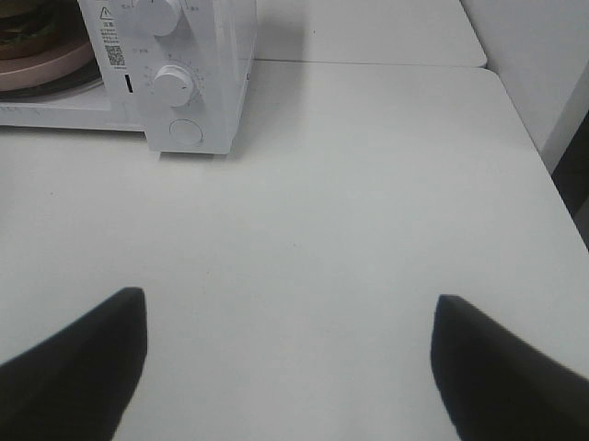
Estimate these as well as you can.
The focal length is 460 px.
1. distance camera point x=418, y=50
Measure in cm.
Its depth is about 71.7 cm.
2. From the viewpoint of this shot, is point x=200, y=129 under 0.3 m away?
no
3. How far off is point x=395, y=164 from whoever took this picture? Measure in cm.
Close to 52.5 cm.
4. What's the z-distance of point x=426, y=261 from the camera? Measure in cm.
About 42.8 cm.
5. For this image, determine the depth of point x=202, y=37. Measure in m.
About 0.421 m from the camera.
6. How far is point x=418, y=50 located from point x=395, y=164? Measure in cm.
It's about 28.4 cm.
